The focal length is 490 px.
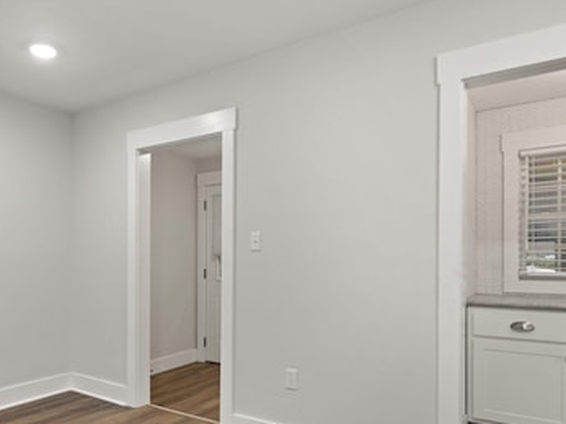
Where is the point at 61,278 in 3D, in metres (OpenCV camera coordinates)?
(-1.90, 0.56, 3.87)

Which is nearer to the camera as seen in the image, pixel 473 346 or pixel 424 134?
pixel 424 134

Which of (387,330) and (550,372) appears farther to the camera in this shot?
(550,372)

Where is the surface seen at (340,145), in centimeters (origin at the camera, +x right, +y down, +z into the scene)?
(29, -35, 288)

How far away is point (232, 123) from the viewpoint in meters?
3.20

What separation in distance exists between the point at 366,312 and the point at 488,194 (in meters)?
1.87

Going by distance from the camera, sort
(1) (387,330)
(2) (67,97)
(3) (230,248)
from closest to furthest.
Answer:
(1) (387,330), (3) (230,248), (2) (67,97)

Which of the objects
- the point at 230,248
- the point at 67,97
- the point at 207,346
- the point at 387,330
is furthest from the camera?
the point at 207,346

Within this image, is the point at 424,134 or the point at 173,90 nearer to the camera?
the point at 424,134

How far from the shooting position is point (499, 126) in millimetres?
4103

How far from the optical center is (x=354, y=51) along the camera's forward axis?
2889 mm

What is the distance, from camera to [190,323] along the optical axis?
5.29 metres

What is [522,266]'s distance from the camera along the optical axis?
395 centimetres

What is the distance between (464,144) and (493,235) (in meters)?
1.70

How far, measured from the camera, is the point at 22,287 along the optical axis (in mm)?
3534

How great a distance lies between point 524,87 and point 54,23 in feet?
9.90

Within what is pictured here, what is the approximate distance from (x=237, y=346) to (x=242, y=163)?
3.85 feet

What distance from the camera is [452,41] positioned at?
266 centimetres

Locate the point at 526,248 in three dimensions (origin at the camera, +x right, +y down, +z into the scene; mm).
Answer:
(1743, 298, 3962)

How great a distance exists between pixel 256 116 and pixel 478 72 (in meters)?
1.22

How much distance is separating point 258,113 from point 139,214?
1.23 metres

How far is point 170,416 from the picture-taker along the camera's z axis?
3.35 m

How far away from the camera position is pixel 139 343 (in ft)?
11.7
